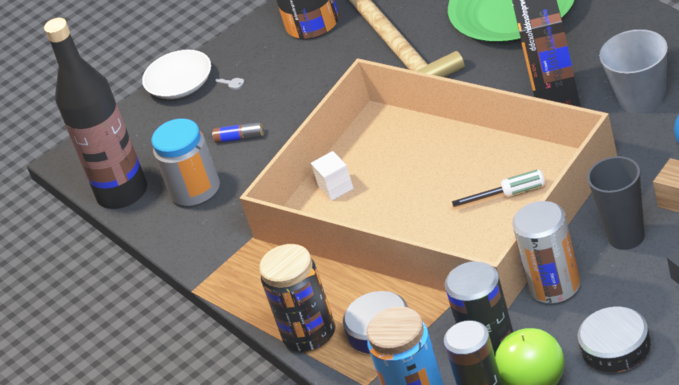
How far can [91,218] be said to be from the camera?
3223 mm

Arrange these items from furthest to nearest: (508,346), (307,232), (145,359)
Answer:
(145,359)
(307,232)
(508,346)

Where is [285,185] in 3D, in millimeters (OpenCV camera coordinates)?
(-74, -9, 3122)

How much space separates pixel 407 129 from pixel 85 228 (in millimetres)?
1376

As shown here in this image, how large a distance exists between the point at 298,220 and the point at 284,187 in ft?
0.41

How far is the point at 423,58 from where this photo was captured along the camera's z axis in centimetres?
330.2

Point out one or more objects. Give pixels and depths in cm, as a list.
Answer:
- bowl [177,74]: 340.7 cm
- screwdriver [508,187]: 301.7 cm

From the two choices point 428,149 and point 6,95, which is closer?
point 428,149

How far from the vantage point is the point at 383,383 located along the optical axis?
8.976 ft

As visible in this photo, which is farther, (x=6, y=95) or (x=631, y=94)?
(x=6, y=95)

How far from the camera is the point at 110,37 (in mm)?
4872

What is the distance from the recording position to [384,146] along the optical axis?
3.17m

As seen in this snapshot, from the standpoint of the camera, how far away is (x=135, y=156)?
3.20 meters

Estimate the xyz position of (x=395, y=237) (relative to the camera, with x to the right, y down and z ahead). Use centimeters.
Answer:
(7.1, 5.8, 291.8)

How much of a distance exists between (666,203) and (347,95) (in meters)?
0.51

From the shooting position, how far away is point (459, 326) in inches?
105.88

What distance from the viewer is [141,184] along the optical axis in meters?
3.21

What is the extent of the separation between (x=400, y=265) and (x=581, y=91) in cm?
40.8
